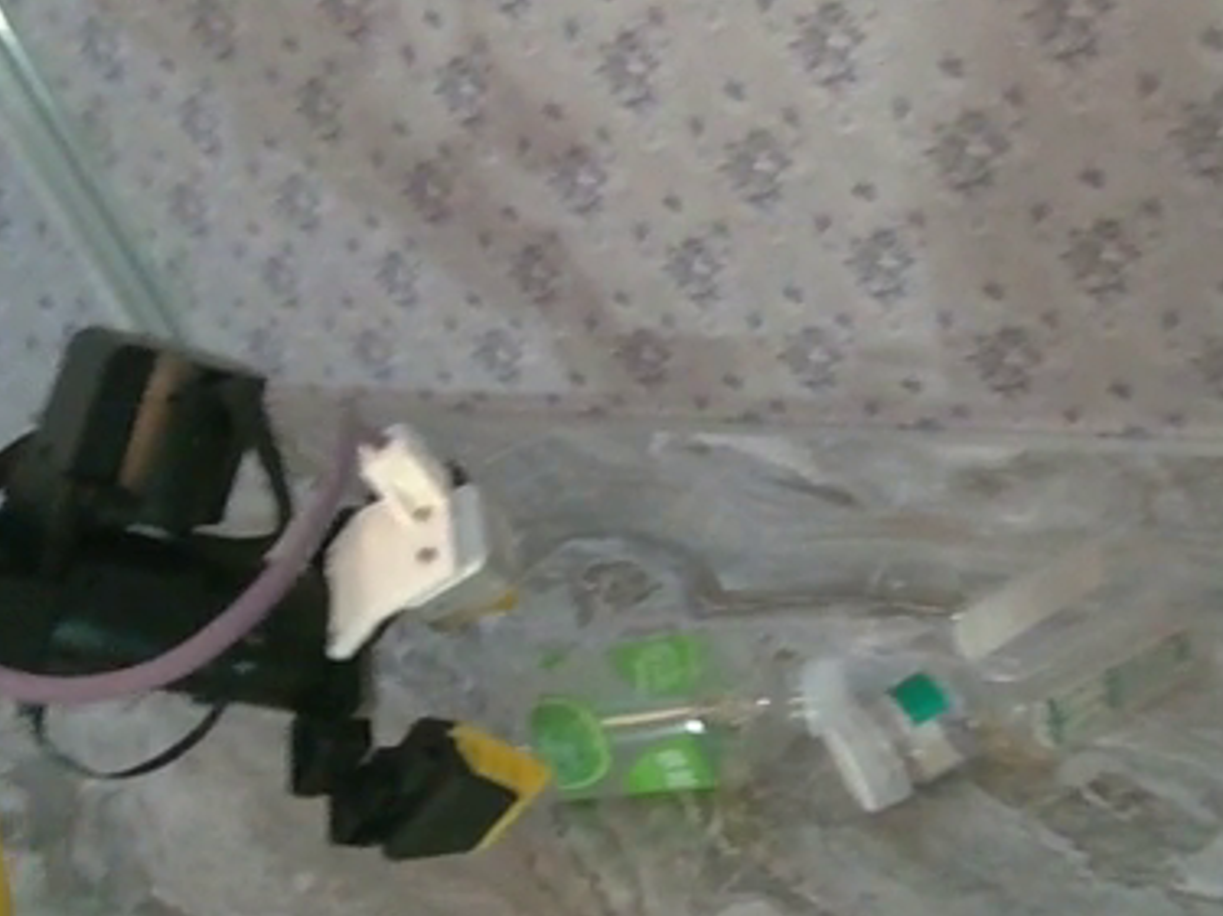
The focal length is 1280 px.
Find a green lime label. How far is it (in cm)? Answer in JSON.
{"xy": [569, 744], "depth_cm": 55.0}
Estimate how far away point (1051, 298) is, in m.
0.663
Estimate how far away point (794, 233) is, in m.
0.711
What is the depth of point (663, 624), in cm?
66.4
